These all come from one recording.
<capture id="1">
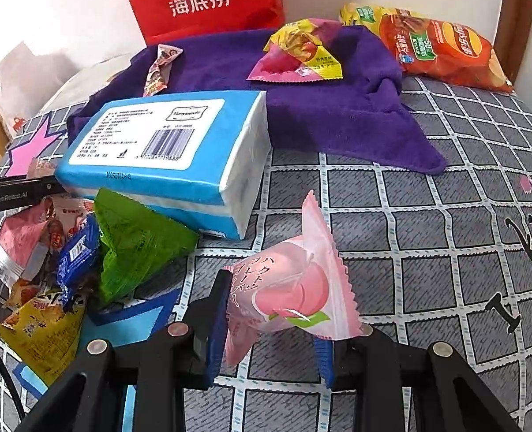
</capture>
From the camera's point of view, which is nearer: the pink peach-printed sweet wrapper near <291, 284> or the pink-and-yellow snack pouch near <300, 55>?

the pink peach-printed sweet wrapper

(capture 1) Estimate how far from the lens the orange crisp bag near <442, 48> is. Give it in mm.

239 millimeters

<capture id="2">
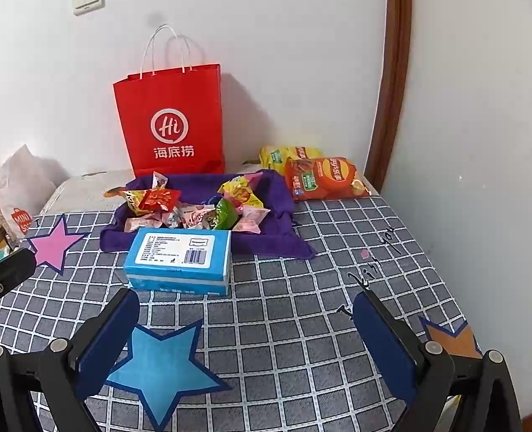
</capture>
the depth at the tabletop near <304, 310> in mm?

359 millimeters

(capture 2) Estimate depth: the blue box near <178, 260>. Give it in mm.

347 millimeters

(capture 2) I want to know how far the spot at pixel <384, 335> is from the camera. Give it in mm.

82 millimeters

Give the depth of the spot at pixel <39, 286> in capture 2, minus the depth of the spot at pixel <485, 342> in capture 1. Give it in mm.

218 millimeters

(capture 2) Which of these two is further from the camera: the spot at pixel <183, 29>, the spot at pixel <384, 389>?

the spot at pixel <183, 29>

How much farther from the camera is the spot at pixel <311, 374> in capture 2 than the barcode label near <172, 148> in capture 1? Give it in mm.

131 millimeters

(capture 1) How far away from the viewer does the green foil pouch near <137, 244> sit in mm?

138 millimeters

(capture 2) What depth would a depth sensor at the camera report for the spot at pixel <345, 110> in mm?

682 millimeters

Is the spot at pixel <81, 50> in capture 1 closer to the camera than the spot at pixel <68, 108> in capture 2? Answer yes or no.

yes

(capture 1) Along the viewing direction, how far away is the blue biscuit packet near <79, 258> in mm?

131 millimeters

